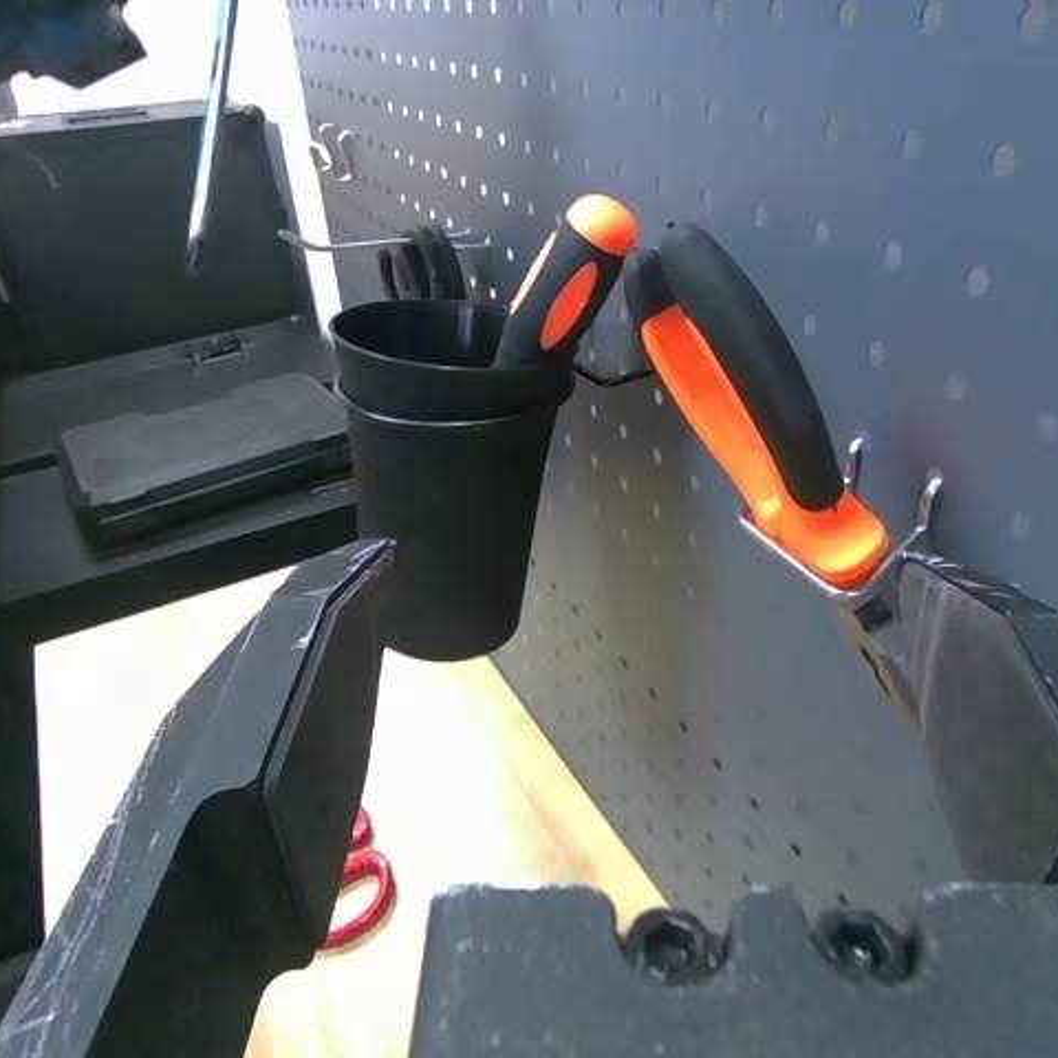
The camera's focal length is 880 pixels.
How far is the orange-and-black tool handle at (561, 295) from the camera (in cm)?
26.2
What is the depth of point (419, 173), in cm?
46.4
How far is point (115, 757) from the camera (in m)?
0.548
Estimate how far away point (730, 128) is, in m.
0.243
